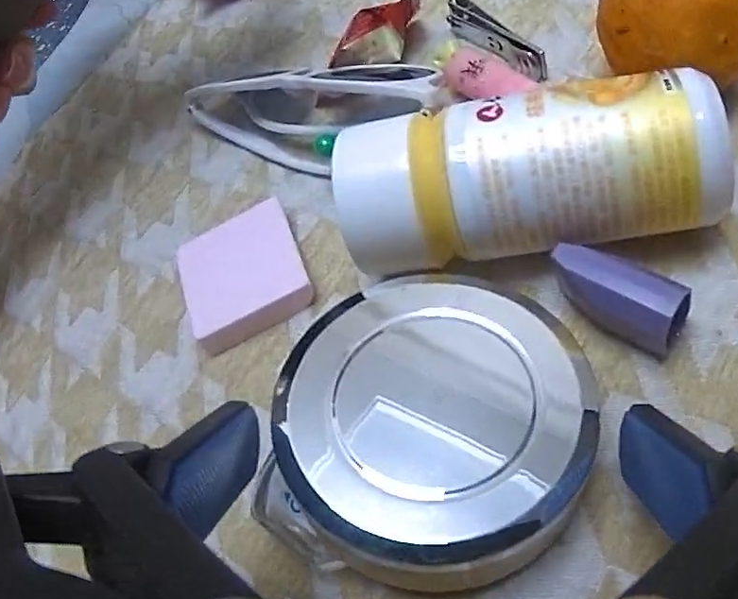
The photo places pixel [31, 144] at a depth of 0.34 m.
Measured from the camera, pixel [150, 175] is 0.29 m away.
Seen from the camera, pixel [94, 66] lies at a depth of 0.36 m.
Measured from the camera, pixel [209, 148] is 0.29 m away.
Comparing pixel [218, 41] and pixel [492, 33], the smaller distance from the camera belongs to pixel [492, 33].
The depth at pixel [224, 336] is 0.22 m.
